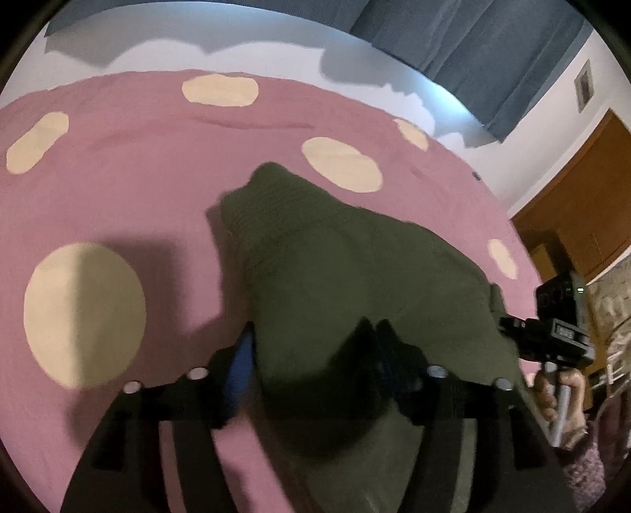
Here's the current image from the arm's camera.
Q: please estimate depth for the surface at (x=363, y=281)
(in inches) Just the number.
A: 5.3
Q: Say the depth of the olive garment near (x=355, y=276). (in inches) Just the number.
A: 5.2
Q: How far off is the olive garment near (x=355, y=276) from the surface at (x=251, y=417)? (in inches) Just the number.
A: 3.8
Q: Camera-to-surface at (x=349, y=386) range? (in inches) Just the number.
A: 4.1
